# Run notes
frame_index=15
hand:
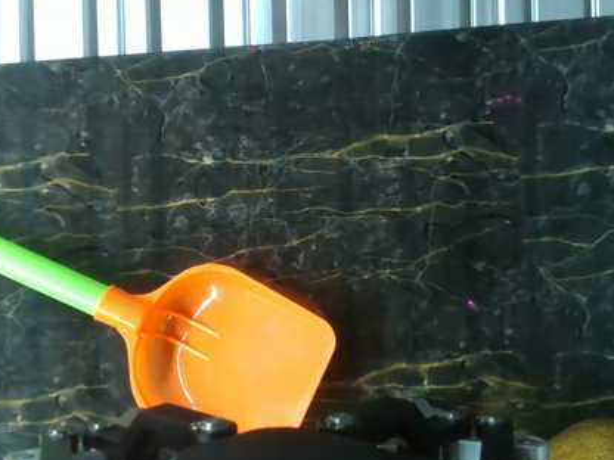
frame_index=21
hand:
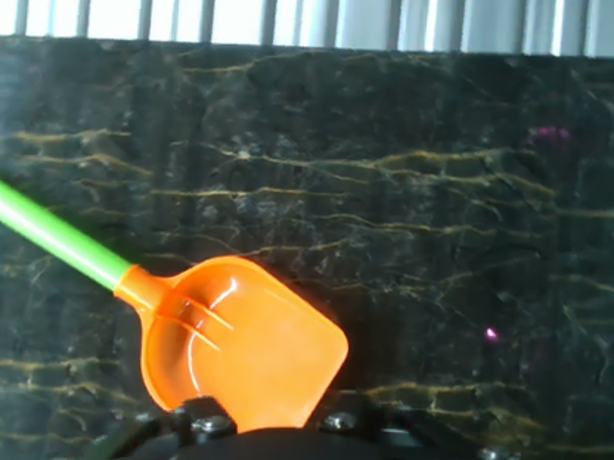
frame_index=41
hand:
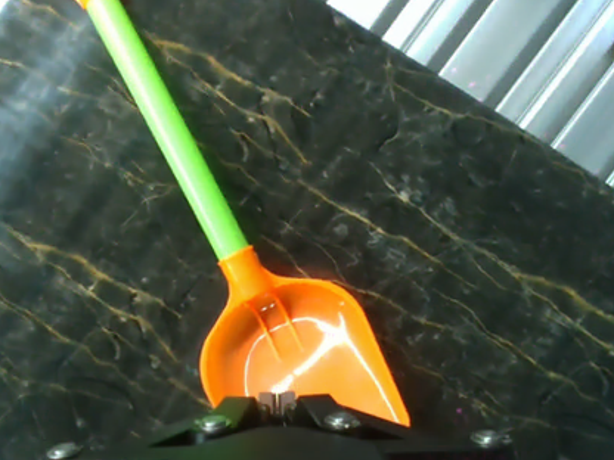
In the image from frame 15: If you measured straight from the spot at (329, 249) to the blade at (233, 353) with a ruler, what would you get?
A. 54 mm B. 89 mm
B.
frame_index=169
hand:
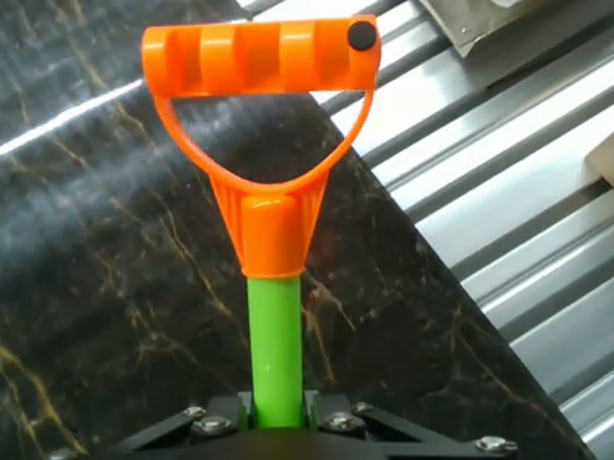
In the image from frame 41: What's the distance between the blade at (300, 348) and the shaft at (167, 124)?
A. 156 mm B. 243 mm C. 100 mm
A.
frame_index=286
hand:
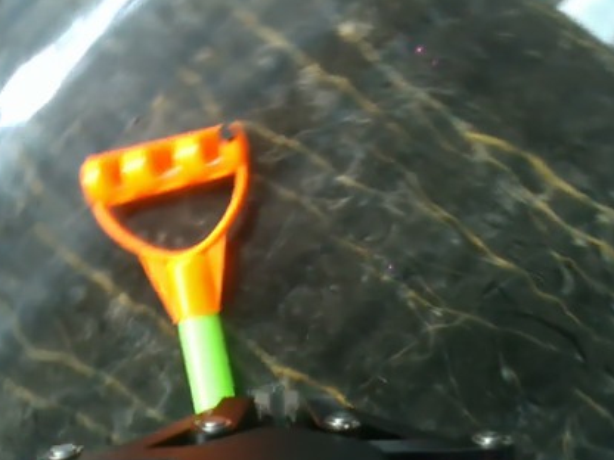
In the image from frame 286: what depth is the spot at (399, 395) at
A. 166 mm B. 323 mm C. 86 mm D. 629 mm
B.
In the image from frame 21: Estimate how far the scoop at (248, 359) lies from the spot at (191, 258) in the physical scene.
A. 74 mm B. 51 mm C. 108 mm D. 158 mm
A.
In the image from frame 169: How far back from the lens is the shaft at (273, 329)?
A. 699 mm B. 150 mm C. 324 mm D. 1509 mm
B.
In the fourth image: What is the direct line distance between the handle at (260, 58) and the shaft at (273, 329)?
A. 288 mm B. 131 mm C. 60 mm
C.
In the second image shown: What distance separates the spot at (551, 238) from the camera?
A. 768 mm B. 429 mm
B.
